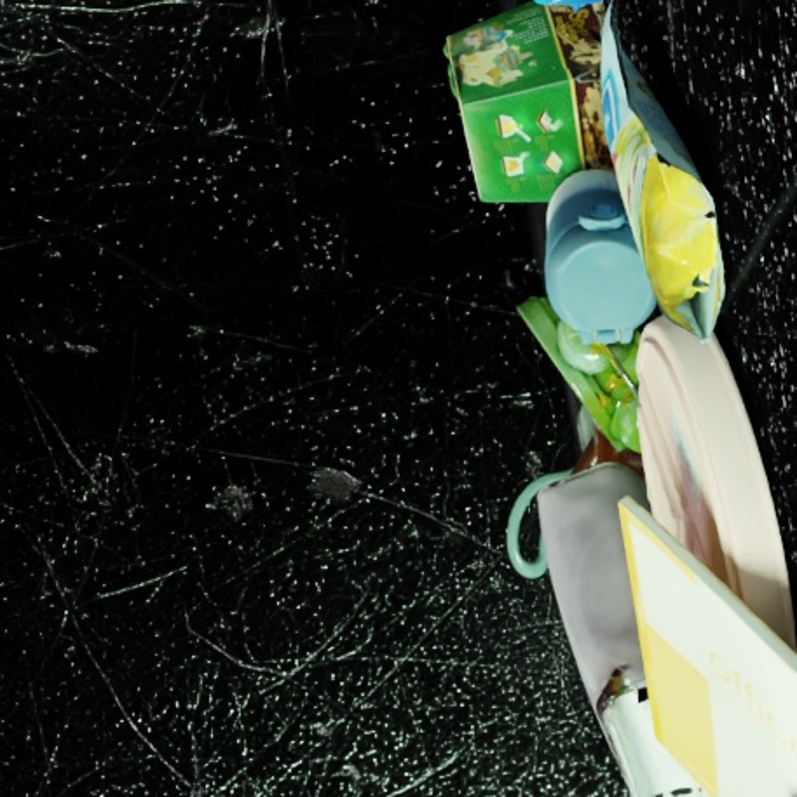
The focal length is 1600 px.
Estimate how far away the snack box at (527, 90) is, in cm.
103.9
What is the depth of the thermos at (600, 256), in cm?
91.7
